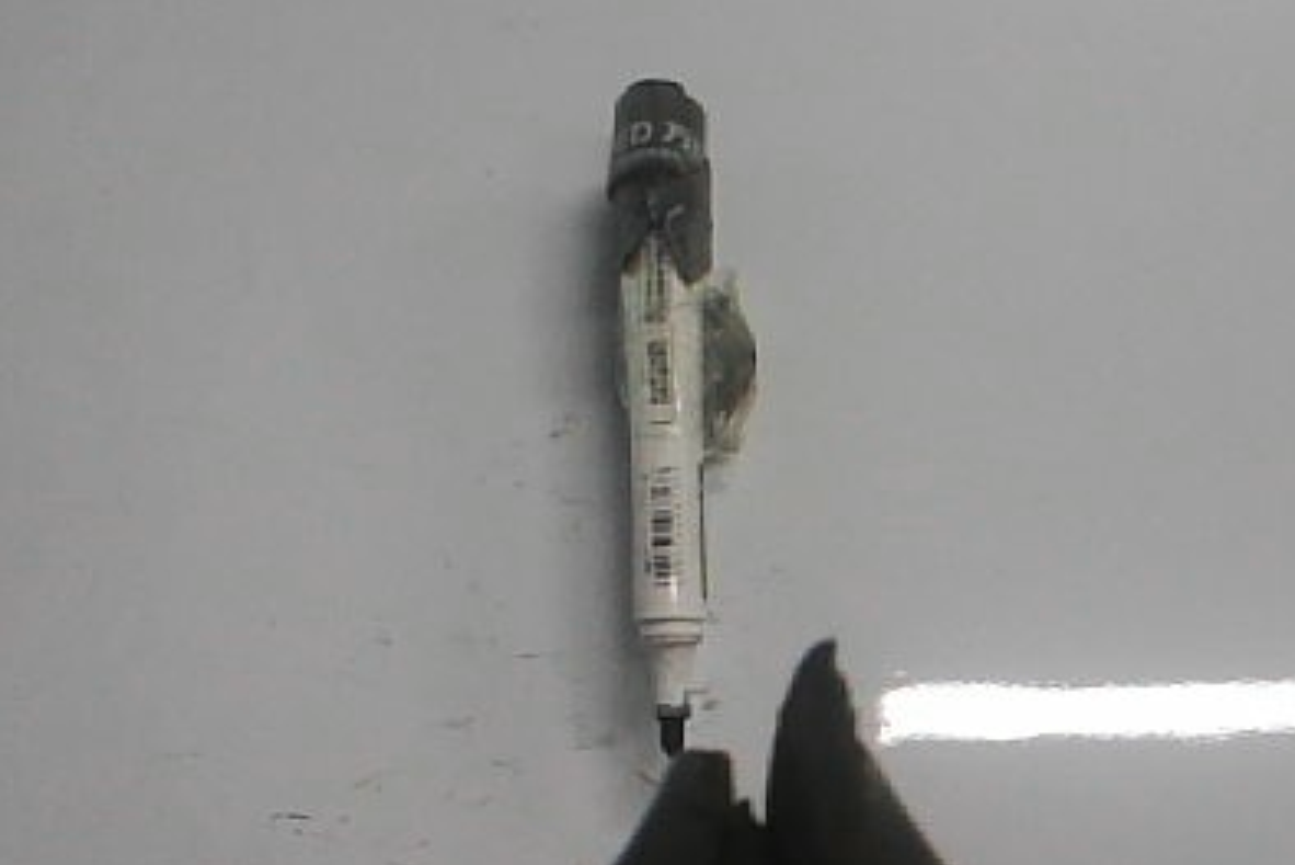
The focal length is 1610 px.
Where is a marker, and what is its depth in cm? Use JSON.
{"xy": [685, 330], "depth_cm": 32.5}
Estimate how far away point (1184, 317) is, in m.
0.349
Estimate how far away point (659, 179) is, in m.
0.323
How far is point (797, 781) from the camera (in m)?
0.115
